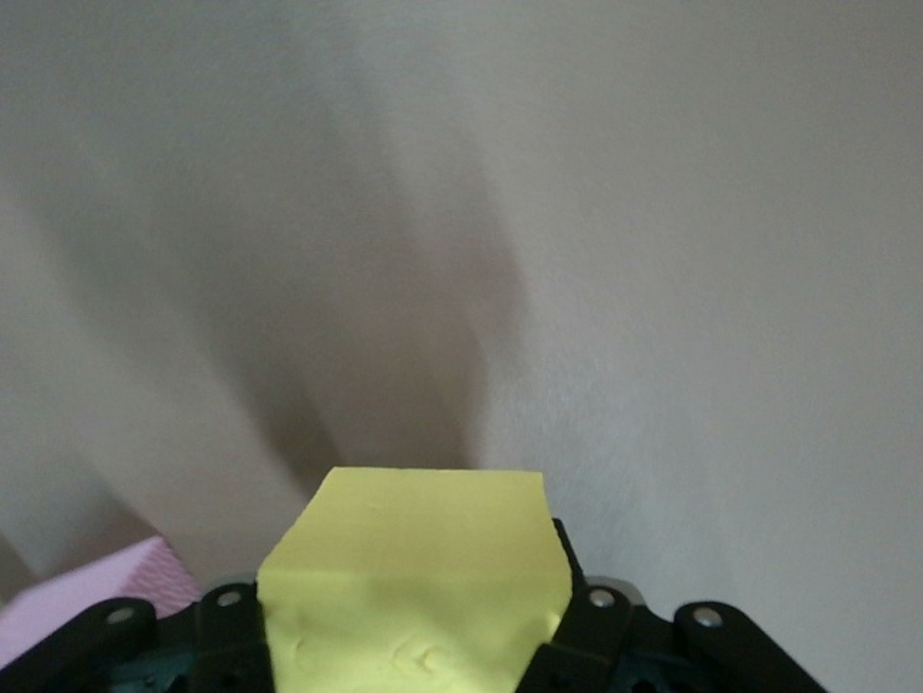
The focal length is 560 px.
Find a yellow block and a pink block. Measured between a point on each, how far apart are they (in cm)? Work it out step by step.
Yellow block: at (418, 581), depth ≈ 11.2 cm
Pink block: at (146, 571), depth ≈ 19.8 cm
Difference in the image plane ≈ 10.9 cm
Depth difference = 19.8 − 11.2 = 8.6 cm
Distance = √(difference in the image plane² + depth difference²) = √(10.9² + 8.6²) = 13.9 cm
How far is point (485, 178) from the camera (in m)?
0.18
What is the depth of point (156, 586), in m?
0.20
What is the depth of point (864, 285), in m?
0.20
